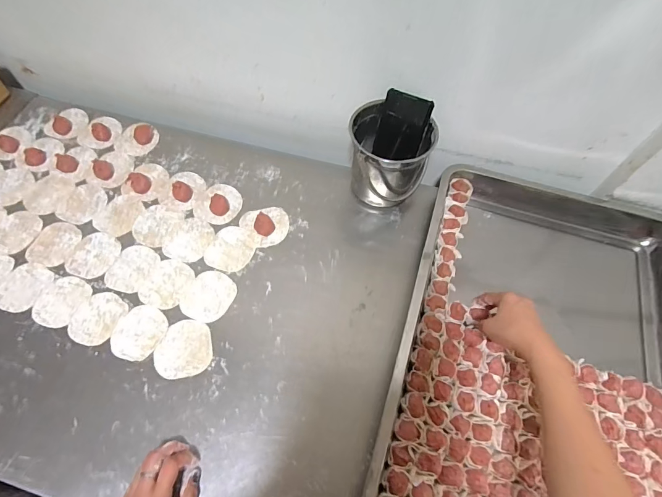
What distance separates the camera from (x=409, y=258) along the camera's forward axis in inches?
24.45

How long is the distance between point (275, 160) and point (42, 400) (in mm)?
514

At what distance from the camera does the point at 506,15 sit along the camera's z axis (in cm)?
48.4

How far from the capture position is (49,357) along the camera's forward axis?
0.526 metres

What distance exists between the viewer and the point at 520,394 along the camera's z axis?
48.7 centimetres

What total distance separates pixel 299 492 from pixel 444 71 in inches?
23.83

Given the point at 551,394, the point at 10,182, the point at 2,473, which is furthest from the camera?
the point at 10,182

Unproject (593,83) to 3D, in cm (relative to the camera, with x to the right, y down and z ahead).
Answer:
(36.4, -22.9, 52.4)

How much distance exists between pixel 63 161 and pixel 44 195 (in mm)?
74

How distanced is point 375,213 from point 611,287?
1.329ft

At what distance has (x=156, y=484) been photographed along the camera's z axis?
1.384 feet

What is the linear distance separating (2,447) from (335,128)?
0.655m

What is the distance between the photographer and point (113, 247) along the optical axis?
2.002 feet

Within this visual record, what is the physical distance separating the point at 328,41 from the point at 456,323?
0.468m

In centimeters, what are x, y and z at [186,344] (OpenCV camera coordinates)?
(-20.8, 13.7, 53.6)

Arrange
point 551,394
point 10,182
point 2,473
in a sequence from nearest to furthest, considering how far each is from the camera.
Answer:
point 551,394 < point 2,473 < point 10,182

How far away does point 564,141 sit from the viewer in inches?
23.76

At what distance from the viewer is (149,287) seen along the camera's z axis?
1.896 ft

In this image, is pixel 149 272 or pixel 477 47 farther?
pixel 149 272

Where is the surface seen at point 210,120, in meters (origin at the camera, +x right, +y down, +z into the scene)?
(-0.236, -0.251, 0.733)

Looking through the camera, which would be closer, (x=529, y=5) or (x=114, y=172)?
(x=529, y=5)

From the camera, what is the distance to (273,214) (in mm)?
648

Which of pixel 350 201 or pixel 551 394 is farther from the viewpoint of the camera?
pixel 350 201
